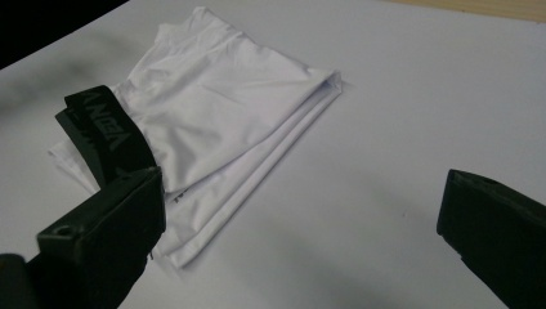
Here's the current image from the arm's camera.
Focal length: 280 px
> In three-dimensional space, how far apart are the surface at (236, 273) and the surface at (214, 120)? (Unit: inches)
5.5 inches
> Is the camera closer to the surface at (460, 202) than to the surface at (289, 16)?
yep
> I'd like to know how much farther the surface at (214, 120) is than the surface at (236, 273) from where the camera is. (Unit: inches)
3.5 inches
